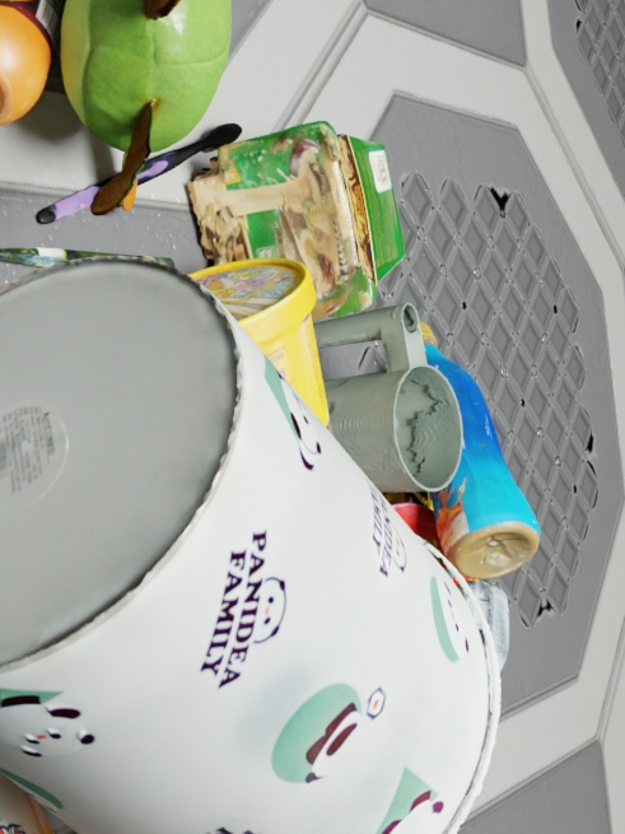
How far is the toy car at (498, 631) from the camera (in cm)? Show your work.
Edge pixels: (467, 583), (501, 677)
Real span across the line of sight ≈ 6.7 cm
Span in the image = √((501 − 467)² + (677 − 583)²) = 100 px
Focal length ≈ 1170 px
Distance = focal length × real span ÷ span in the image = 1170 × 6.7 ÷ 100 = 78.4 cm
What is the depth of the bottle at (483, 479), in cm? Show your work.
Edge pixels: (422, 323), (526, 564)
Real span across the line of sight ≈ 18.9 cm
Span in the image = √((526 − 422)² + (564 − 323)²) = 262 px
Distance = focal length × real span ÷ span in the image = 1170 × 18.9 ÷ 262 = 84.4 cm
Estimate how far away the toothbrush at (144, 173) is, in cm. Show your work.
Edge pixels: (36, 221), (240, 126)
Real span across the line of sight ≈ 13.9 cm
Span in the image = √((240 − 36)² + (221 − 126)²) = 225 px
Distance = focal length × real span ÷ span in the image = 1170 × 13.9 ÷ 225 = 72.3 cm
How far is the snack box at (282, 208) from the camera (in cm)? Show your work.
Edge pixels: (195, 220), (400, 220)
Real span across the line of sight ≈ 13.4 cm
Span in the image = 400 − 195 = 205 px
Distance = focal length × real span ÷ span in the image = 1170 × 13.4 ÷ 205 = 76.5 cm
